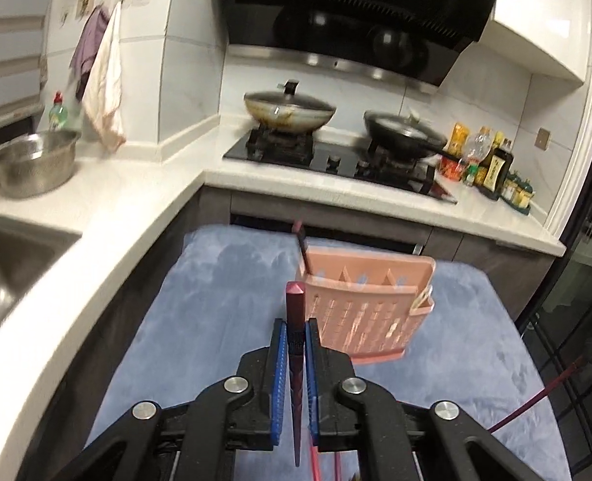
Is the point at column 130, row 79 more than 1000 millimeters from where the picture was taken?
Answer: No.
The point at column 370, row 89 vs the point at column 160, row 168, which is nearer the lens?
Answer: The point at column 160, row 168, by the look of it.
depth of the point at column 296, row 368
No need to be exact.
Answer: The camera is 124 millimeters from the point at column 296, row 368.
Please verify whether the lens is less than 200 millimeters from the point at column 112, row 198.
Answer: No.
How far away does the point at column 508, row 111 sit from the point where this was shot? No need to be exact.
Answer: About 1113 millimeters from the camera.
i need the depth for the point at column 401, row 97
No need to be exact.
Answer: Roughly 1156 millimeters from the viewpoint.
